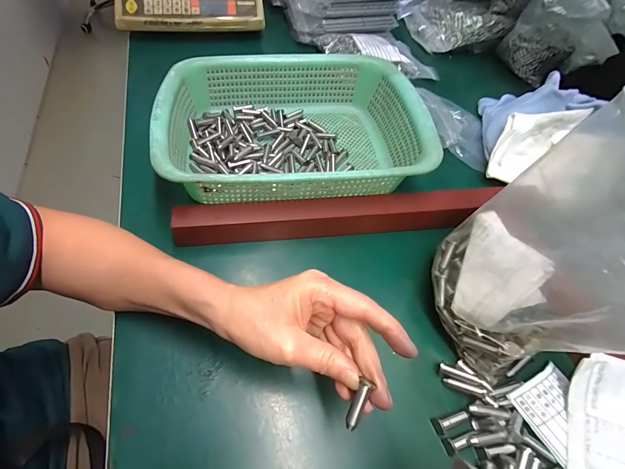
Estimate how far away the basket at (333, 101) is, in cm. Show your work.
Opposite edges: (149, 138), (436, 127)
Physical span ≈ 34.6 cm
Apparent span = √((436 − 149)² + (138 − 127)²) = 287 px
Focal length ≈ 310 px
Depth = focal length × physical span / apparent span = 310 × 34.6 / 287 = 37.4 cm
